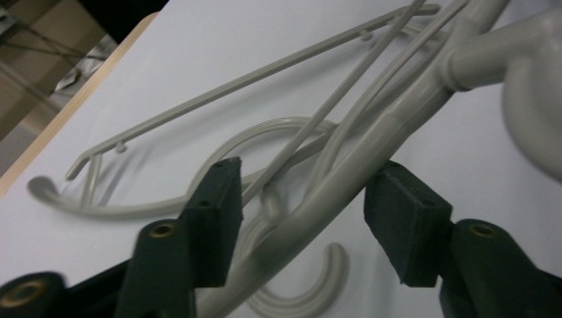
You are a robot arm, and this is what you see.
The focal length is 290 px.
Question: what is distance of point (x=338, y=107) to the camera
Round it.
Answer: Approximately 22 cm

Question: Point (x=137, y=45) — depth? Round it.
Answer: Approximately 43 cm

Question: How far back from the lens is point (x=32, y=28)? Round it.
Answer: Approximately 129 cm

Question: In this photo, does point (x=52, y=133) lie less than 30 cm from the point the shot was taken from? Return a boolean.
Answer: False

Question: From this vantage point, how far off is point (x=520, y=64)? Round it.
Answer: Approximately 6 cm

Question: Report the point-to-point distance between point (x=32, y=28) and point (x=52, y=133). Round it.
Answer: Approximately 130 cm

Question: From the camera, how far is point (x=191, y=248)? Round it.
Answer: Approximately 7 cm

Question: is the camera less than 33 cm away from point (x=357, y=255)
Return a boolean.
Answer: True

